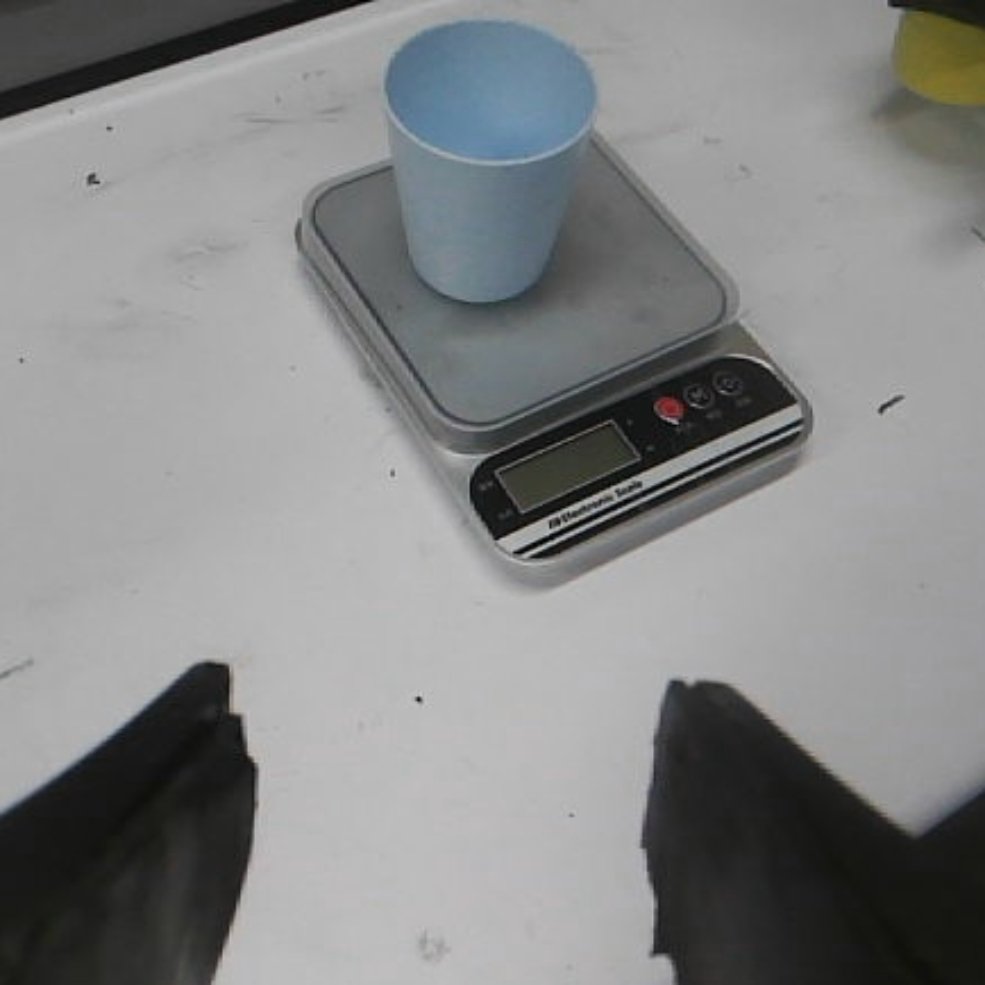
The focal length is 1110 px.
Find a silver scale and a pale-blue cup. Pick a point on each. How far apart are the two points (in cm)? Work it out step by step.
Silver scale: pixel (593, 409), depth ≈ 43.8 cm
Pale-blue cup: pixel (493, 100), depth ≈ 42.8 cm
Gap in the image plane ≈ 12.4 cm
Depth gap = 43.8 - 42.8 = 1.0 cm
Straight-line distance = sqrt(gap in the image plane^2 + depth gap^2) = sqrt(12.4^2 + 1.0^2) = 12.4 cm
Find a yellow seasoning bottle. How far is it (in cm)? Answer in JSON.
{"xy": [952, 62], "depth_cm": 51.2}
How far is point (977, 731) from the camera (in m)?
0.397
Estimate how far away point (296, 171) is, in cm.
53.8
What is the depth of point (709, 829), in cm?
10.4
